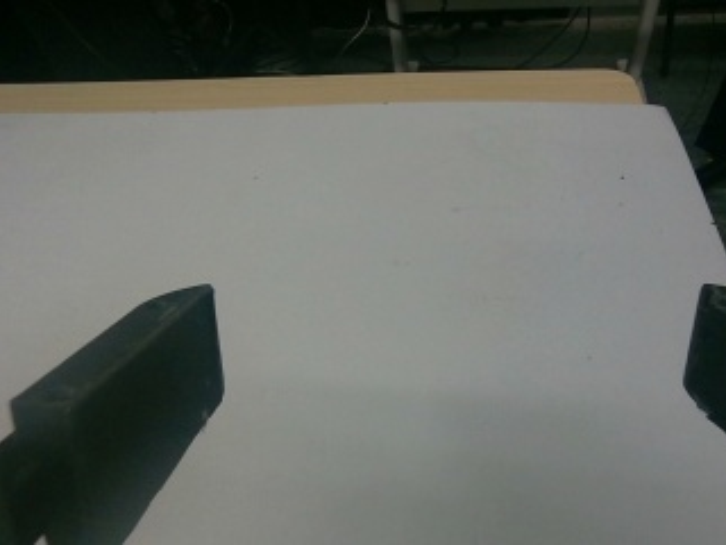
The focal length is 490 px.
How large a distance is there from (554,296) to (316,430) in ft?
0.42

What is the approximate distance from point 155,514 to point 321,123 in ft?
0.90

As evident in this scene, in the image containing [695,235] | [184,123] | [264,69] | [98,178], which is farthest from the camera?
[264,69]

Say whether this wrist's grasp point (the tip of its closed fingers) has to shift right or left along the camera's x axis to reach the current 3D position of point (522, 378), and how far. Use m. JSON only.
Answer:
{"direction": "right", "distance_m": 0.050}

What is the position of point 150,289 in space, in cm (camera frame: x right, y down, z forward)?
(-11.6, 0.9, 28.1)

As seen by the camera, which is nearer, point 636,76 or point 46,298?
point 46,298

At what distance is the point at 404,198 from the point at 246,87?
264 millimetres

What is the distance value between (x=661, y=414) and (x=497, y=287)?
90 mm

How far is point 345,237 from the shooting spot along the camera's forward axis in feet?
0.93

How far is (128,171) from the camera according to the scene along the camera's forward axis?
0.37 meters

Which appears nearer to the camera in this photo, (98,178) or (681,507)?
(681,507)

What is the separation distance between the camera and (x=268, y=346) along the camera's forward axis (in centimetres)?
24.1

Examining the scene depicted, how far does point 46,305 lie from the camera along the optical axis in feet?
0.94

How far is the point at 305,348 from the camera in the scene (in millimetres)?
237

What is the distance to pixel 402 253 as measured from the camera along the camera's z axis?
26.8cm

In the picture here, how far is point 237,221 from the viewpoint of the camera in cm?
31.0

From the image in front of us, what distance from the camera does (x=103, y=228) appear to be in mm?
327

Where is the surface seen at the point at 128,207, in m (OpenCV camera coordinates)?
(-0.154, -0.043, 0.339)

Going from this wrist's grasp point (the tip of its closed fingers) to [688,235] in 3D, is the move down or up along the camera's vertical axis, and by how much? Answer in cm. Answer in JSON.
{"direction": "up", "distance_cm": 2.6}

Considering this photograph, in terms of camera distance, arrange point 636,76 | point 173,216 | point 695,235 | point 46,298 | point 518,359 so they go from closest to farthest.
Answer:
point 518,359 < point 695,235 < point 46,298 < point 173,216 < point 636,76

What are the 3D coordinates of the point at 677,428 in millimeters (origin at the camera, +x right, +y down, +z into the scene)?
(122, 60, 180)

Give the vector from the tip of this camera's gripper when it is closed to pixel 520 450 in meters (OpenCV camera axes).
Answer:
(0.043, 0.063, 0.075)

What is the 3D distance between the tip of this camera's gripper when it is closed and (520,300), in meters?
0.14

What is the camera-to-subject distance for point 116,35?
144.4 centimetres

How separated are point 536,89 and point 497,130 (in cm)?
9.7

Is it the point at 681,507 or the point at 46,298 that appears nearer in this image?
the point at 681,507

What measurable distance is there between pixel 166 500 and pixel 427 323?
13.0 cm
